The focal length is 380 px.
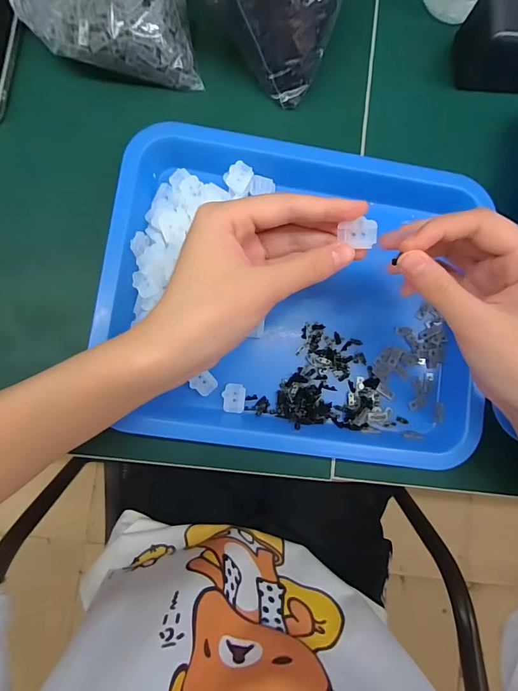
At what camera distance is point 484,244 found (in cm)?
20.2

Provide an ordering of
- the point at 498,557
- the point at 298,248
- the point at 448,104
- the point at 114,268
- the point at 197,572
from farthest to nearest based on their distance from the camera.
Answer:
1. the point at 498,557
2. the point at 448,104
3. the point at 197,572
4. the point at 114,268
5. the point at 298,248

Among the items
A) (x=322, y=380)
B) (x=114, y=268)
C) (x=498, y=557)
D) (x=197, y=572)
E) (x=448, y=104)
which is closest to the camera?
(x=114, y=268)

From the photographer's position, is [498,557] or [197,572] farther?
[498,557]

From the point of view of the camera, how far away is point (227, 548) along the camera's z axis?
0.387 metres

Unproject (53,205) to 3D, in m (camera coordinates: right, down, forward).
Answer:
(-0.169, -0.115, 0.314)

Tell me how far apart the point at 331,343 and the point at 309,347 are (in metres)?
0.018

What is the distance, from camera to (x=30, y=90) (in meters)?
0.301

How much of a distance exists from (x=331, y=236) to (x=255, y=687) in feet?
1.025

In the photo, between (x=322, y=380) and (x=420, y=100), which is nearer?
(x=322, y=380)

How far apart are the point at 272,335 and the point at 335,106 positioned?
205mm

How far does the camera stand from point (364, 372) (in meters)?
0.297

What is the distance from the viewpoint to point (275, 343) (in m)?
0.294

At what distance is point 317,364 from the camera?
296mm

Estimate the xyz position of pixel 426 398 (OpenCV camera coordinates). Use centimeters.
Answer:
(13.1, 4.2, 30.0)

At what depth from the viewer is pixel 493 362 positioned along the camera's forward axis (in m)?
0.203

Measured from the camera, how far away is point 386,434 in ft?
0.954

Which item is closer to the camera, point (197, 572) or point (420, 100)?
point (197, 572)

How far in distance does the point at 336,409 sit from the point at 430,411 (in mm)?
75

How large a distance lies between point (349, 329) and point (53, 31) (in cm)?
30.7

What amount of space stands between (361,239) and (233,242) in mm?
73

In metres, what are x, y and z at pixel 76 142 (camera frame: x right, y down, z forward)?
(-0.151, -0.167, 0.314)

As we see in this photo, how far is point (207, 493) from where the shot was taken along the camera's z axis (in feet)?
1.647
